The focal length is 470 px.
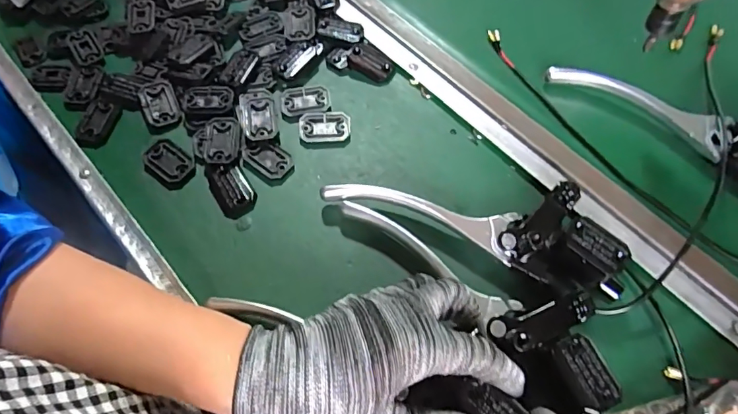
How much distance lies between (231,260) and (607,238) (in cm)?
26.0

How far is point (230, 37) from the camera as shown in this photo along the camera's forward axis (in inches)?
16.93

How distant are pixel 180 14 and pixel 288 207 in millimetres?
221

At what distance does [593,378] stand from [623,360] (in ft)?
0.212

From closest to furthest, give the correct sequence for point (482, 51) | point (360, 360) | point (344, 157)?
point (360, 360)
point (344, 157)
point (482, 51)

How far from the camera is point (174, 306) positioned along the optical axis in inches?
10.64

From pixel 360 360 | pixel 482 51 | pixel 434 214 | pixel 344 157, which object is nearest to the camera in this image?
pixel 360 360

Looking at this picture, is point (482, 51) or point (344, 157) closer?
point (344, 157)

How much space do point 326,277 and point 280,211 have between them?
0.207ft

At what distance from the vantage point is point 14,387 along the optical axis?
19.8 cm

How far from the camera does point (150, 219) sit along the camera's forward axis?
361 millimetres

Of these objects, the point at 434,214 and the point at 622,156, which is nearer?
the point at 434,214

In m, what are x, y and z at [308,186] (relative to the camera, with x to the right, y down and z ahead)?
(-0.048, -0.016, 0.372)

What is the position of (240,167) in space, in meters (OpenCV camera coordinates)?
(-0.102, -0.032, 0.377)

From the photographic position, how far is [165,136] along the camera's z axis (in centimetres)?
38.7

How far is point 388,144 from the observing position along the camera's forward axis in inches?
15.30

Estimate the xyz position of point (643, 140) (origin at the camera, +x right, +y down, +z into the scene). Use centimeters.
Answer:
(22.1, -5.3, 38.0)

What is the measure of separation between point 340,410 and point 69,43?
15.95 inches

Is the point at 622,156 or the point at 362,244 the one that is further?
the point at 622,156

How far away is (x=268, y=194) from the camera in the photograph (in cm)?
36.8

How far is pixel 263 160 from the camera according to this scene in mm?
375

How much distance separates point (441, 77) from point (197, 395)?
0.308m

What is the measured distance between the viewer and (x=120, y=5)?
456 mm
